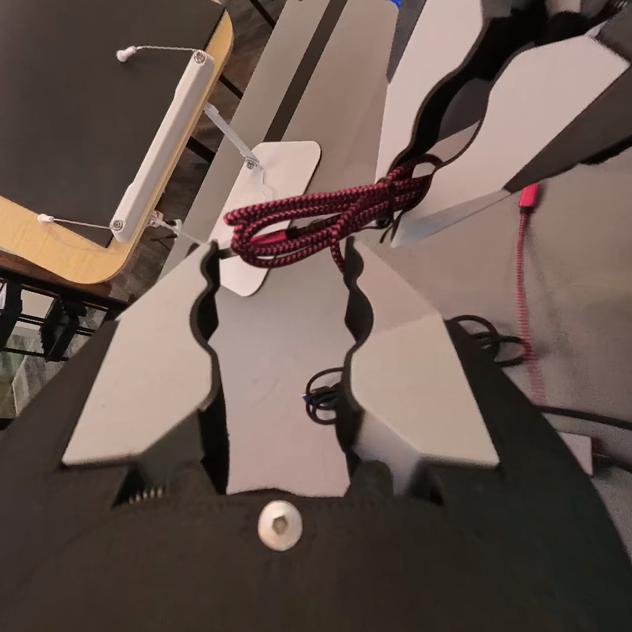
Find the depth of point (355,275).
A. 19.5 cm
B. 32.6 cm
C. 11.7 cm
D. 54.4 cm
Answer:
C
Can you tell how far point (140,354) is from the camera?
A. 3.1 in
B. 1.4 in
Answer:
A
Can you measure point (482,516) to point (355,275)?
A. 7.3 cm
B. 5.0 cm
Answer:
A
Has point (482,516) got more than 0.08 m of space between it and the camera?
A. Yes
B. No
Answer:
B
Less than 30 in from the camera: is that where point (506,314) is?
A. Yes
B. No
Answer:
A
